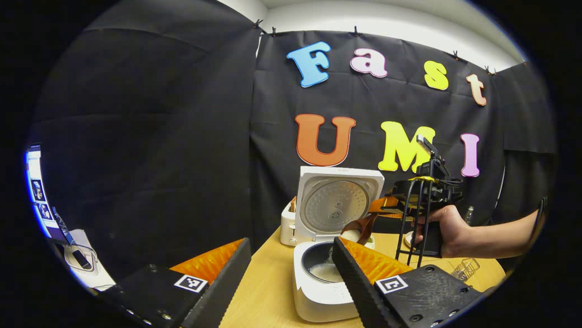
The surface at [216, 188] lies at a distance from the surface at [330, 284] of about 69.9 centimeters.
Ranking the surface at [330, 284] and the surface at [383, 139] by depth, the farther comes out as the surface at [383, 139].
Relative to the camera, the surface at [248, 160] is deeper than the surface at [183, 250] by 31.5 centimeters.
